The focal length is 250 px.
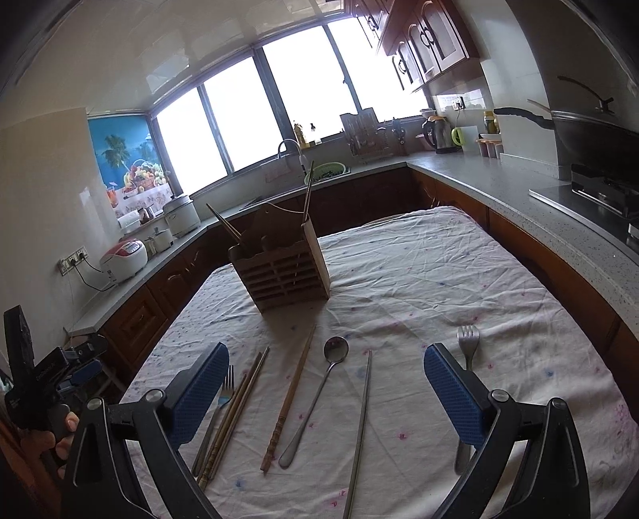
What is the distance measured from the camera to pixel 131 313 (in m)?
0.913

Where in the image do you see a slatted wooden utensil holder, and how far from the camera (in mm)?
[281, 269], 421 mm

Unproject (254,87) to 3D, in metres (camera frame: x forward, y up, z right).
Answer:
(1.733, 1.733, -0.650)

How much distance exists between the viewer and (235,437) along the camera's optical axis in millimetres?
236

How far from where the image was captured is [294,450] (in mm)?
208

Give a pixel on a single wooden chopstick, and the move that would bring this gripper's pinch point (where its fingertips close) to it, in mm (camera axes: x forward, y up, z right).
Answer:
(289, 399), offset (139, -115, -44)

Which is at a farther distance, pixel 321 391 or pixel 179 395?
pixel 321 391

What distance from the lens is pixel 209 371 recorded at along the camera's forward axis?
8.8cm

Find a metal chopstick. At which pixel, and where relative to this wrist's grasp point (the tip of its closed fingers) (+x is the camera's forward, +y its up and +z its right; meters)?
(361, 427), offset (0.082, -0.118, 0.036)

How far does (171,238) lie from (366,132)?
1604 millimetres

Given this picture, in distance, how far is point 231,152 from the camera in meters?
2.070

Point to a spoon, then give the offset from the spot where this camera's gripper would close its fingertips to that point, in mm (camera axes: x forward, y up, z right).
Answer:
(317, 395), offset (138, -107, -10)

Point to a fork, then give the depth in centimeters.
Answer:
(217, 411), 27.7 centimeters

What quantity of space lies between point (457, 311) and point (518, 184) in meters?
0.506

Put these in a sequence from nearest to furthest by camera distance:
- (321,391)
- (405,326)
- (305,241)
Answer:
(321,391) → (405,326) → (305,241)

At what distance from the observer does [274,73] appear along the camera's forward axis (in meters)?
1.658

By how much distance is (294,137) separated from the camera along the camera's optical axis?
194.7cm

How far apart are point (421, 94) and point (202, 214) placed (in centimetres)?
237.7

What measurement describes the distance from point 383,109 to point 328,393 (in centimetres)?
221.3

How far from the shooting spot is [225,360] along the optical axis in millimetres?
107

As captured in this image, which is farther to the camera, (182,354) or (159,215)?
(159,215)

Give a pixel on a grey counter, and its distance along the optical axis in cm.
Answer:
(519, 187), 47.5 cm

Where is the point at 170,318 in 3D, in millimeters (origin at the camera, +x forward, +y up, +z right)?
(1170, -248, -861)
